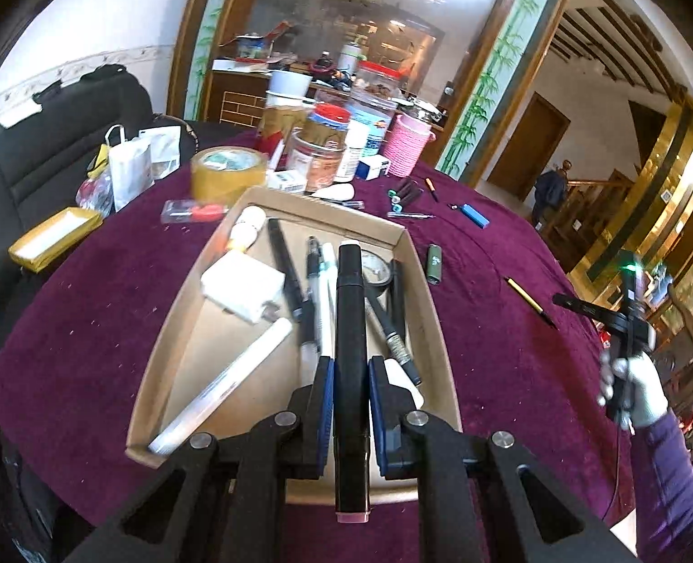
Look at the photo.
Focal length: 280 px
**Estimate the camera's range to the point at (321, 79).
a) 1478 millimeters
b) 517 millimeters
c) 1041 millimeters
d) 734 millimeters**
c

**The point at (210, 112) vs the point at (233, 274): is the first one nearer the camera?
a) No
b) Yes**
a

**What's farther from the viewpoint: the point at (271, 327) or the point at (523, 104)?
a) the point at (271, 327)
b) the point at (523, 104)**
b

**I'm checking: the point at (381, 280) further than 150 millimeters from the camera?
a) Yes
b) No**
a

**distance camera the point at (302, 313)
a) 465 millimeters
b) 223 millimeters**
b

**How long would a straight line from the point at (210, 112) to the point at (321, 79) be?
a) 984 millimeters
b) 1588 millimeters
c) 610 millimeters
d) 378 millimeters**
c

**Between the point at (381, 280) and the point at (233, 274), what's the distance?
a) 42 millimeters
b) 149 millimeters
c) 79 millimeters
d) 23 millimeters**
b

